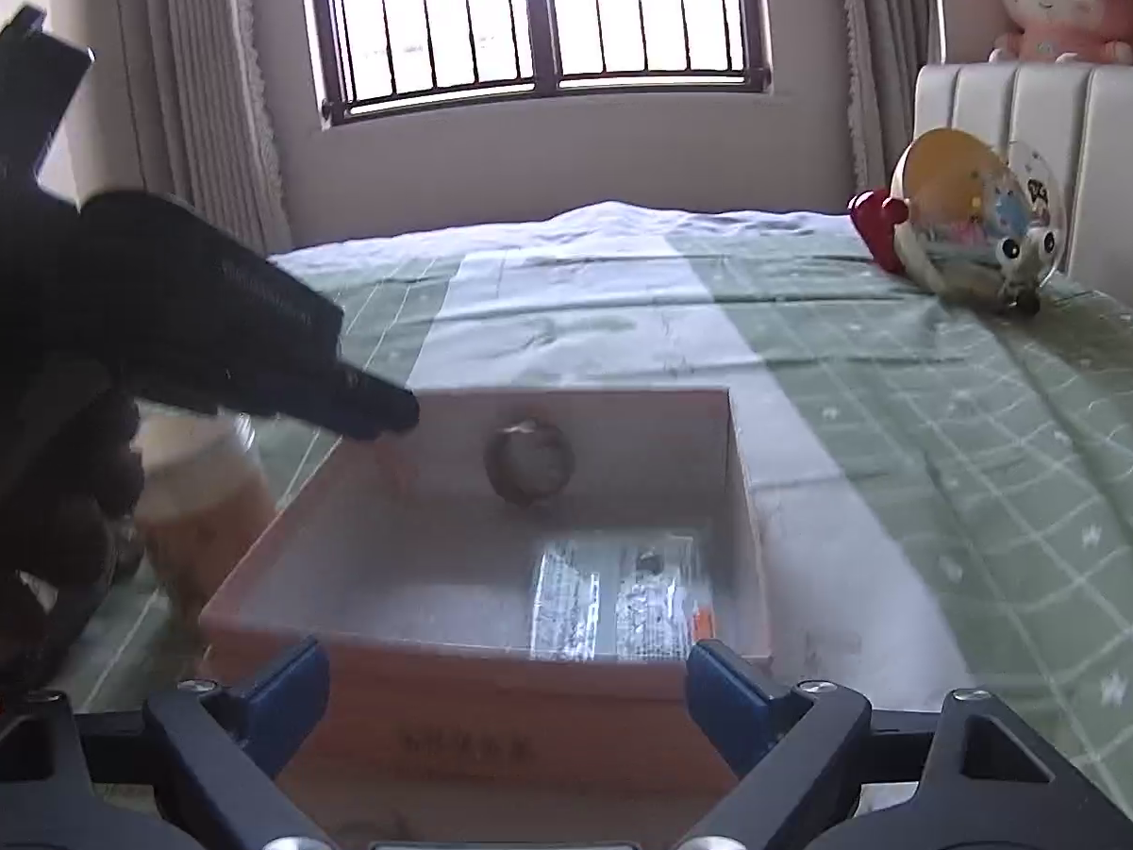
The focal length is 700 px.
Comparing the blue-and-white packet with the open pink box, the object at greater depth is the open pink box.
Side to side, the width of the brown tape roll is about 2 inches.
For the brown tape roll versus the lidded cup, the deeper object is the brown tape roll.
The distance separating the brown tape roll at (529,464) and the blue-and-white packet at (618,600) is roughly 4 inches.
